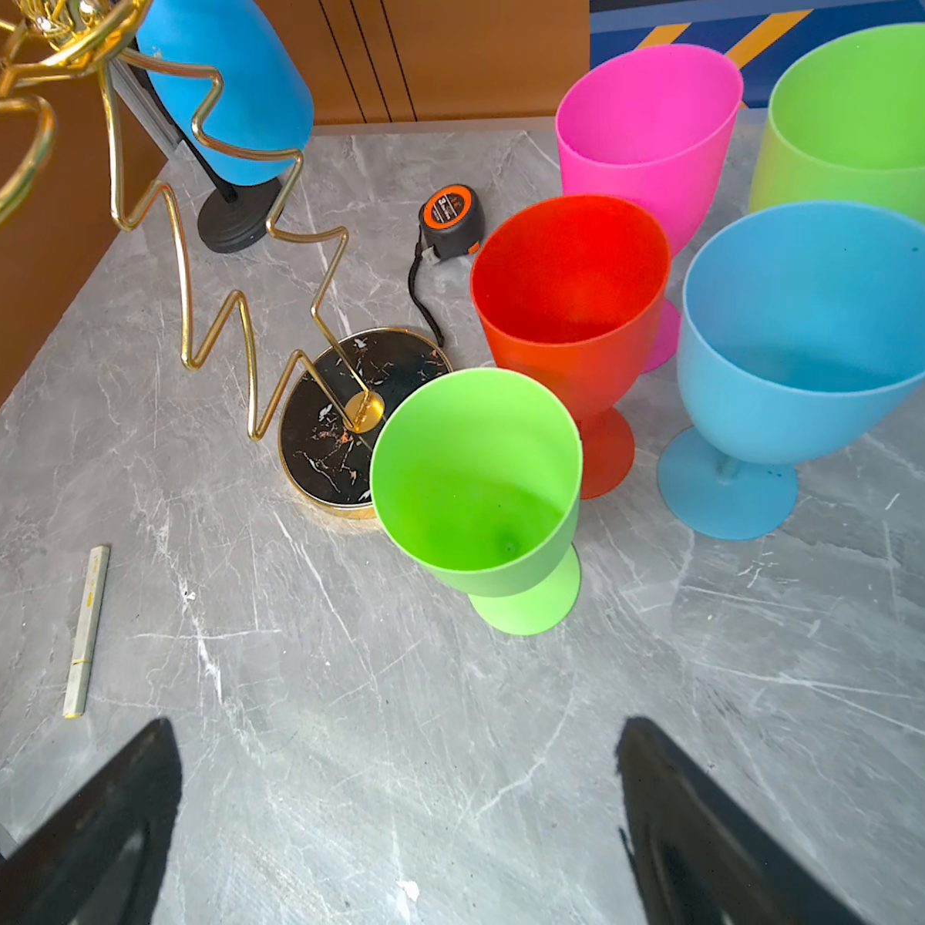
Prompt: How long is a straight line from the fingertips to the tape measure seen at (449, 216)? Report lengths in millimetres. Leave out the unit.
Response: 434

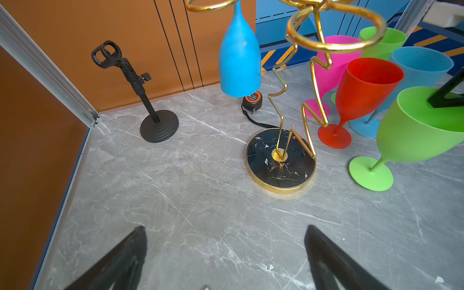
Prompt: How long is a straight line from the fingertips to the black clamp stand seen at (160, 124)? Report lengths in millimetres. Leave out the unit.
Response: 426

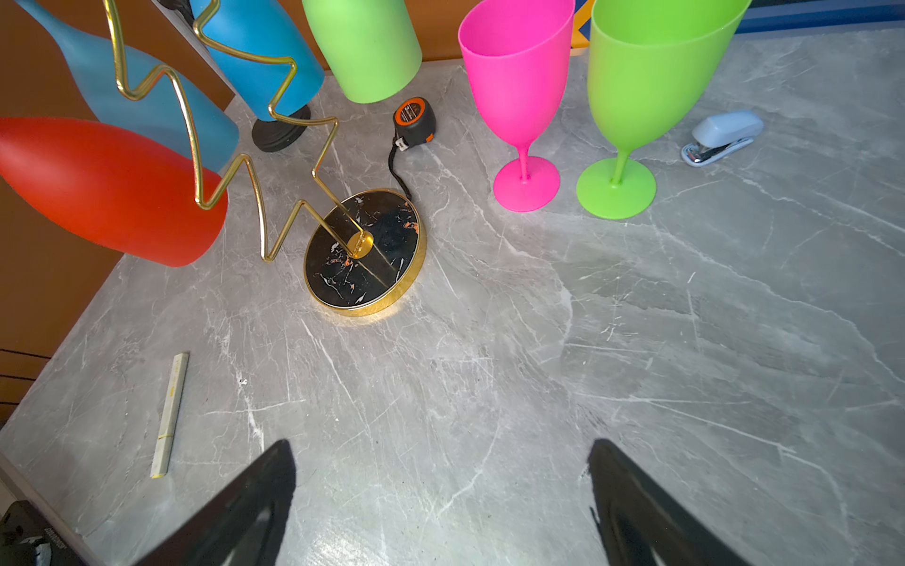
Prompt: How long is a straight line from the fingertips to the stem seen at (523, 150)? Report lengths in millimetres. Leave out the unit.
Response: 285

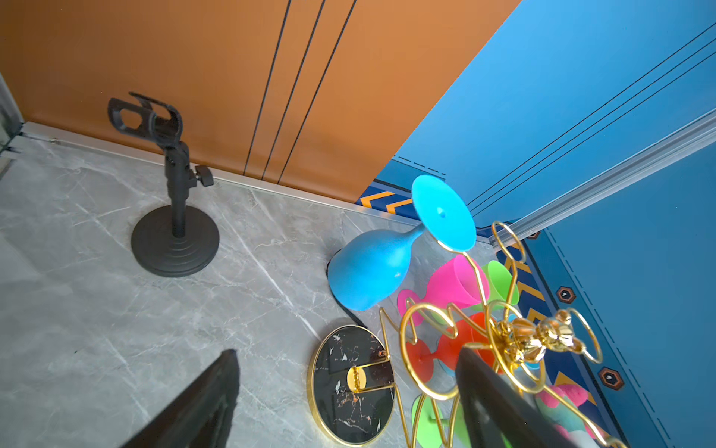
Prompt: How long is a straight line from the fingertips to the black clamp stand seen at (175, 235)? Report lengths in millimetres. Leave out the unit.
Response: 374

